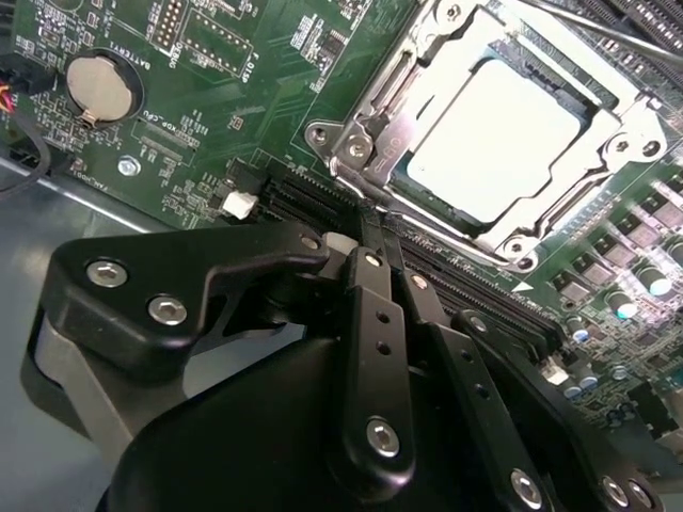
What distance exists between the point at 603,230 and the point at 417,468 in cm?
13.0

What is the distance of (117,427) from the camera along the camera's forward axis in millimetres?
62

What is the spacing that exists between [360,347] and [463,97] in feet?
0.276

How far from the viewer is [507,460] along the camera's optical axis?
68 mm

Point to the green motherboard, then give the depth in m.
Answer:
(244, 97), 0.136 m

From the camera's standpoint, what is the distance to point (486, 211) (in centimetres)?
14.6

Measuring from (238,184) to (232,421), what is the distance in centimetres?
8.8

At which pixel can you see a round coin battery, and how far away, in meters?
[99, 89], 0.131 meters

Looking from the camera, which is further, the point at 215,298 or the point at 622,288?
the point at 622,288

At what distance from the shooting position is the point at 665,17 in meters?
0.116

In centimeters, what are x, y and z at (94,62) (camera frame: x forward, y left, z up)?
(12.6, 7.4, 5.8)

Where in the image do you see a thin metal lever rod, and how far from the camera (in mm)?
[447,240], 159 mm

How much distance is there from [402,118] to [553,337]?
11.3 cm

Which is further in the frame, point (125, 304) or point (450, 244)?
point (450, 244)

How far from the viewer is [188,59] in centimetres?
13.0

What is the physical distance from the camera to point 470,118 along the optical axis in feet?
0.419

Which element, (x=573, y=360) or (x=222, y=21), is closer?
(x=222, y=21)

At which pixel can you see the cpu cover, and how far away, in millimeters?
[400, 117], 130 millimeters

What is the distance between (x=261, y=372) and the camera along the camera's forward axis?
0.073 meters

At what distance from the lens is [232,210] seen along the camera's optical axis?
0.453 ft

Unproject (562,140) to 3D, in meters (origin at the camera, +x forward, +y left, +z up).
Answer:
(0.131, -0.070, 0.036)
